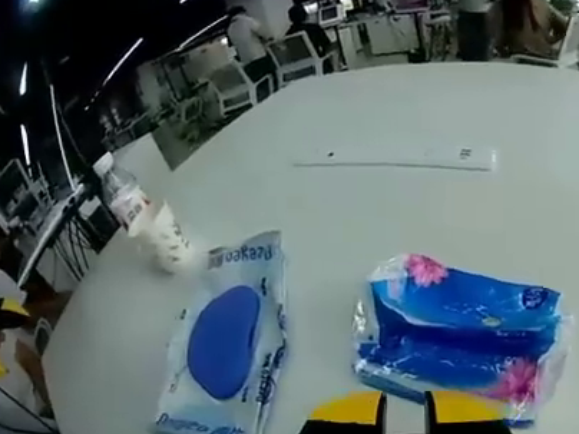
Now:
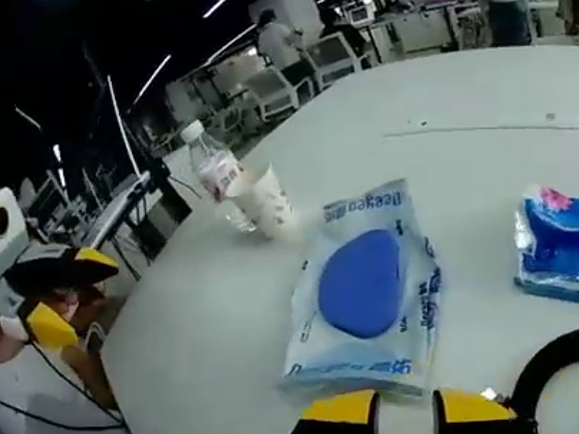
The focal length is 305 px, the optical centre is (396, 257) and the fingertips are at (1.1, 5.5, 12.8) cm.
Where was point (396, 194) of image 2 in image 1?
[268, 247]
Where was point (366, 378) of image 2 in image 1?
out of view
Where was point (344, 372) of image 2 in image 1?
[189, 433]
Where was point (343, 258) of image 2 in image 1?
[212, 312]
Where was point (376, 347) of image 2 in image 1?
[223, 410]
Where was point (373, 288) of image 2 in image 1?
[229, 350]
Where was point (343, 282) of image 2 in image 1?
[208, 339]
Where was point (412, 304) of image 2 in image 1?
[255, 375]
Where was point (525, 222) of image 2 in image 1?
[369, 307]
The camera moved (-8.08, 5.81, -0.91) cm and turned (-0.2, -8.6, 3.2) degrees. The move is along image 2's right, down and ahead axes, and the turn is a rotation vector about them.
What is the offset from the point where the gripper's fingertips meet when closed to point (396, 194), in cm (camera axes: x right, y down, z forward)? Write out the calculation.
Match in image 1: (268, 247)
Lens distortion: too large to triangulate
Depth ~ 29.9 cm
Right of the camera = (x - centre x) * depth / focal length = (396 - 396) * 29.9 / 305 = 0.0 cm
Down from the camera = (y - centre y) * depth / focal length = (194 - 257) * 29.9 / 305 = -6.2 cm
Offset = (right, down, depth) - fingertips = (0.0, -6.2, 29.9) - (1.1, 5.5, 12.8) = (-1.1, -11.7, 17.1) cm
Between the fingers? no
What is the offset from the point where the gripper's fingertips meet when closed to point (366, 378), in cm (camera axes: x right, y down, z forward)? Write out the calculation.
Match in image 1: out of view, so can't triangulate
Depth ~ 17.6 cm
Right of the camera ~ -1.8 cm
Down from the camera ~ 7.5 cm
Offset = (right, down, depth) - fingertips = (-1.8, 7.5, 17.6) - (1.1, 5.5, 12.8) = (-2.9, 2.0, 4.8) cm
Between the fingers? no
